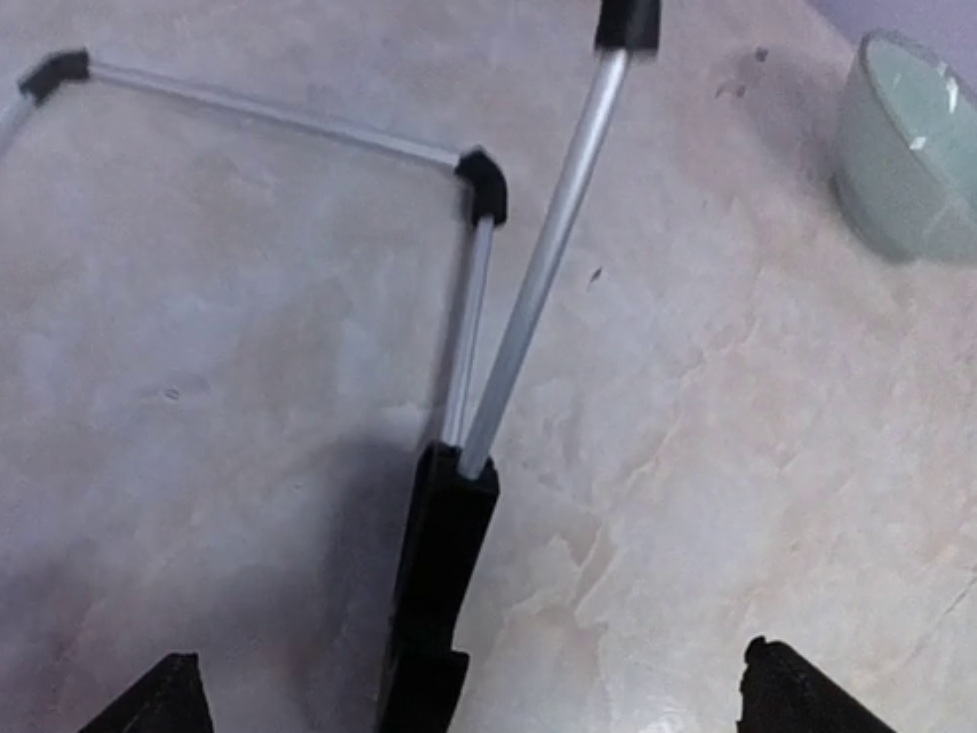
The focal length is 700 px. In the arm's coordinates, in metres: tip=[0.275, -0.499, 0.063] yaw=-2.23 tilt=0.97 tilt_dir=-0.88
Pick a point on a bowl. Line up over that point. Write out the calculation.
Bowl: at (934, 185)
Spot straight below the gripper: (423, 691)
Gap right in the picture ≈ 0.187 m
Gap up in the picture ≈ 0.152 m
Picture right, in the arm's axes = (cos(yaw), sin(yaw)) = (cos(-2.23), sin(-2.23)) = (-0.612, -0.790)
Picture up, in the arm's axes = (-sin(yaw), cos(yaw)) = (0.790, -0.612)
Move = gap right * picture right + gap up * picture up = 0.187 * (-0.612, -0.790) + 0.152 * (0.790, -0.612) = (0.006, -0.241) m
Target = tip + move = (0.275, -0.499) + (0.006, -0.241) = (0.281, -0.740) m
Distance to move = sqrt(0.006^2 + (-0.241)^2) = 0.241 m
Lined up before the move (within 0.02 m)? 0.241 >= 0.02, so no
